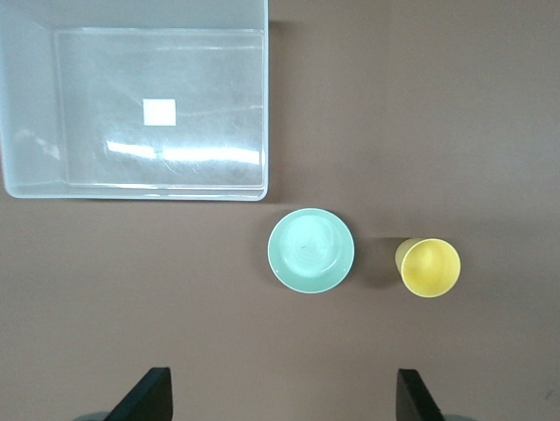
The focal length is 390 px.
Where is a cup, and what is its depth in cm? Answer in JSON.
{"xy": [429, 263], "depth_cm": 56.8}
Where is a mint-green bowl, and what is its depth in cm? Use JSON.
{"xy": [310, 246], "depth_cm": 57.9}
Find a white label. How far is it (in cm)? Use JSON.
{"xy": [159, 111], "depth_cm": 54.6}
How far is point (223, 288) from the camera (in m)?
0.588
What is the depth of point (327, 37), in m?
0.531
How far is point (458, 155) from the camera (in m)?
0.556
